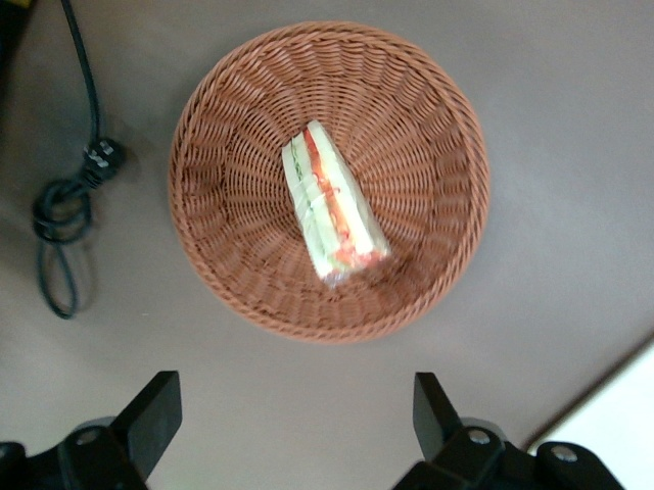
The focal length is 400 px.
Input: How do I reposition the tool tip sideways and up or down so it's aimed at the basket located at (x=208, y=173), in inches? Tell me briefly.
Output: Roughly 4.2 in left and 3.5 in up.
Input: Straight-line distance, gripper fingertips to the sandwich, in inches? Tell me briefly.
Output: Estimated at 6.9 in.
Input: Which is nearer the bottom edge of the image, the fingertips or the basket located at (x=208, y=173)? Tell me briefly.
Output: The fingertips are nearer the bottom of the image than the basket located at (x=208, y=173).
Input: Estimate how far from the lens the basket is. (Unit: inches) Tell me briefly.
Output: It's 15.5 in away.
